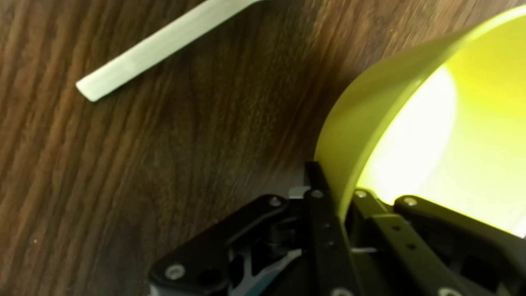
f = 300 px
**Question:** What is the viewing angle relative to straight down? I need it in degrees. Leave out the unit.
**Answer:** 39

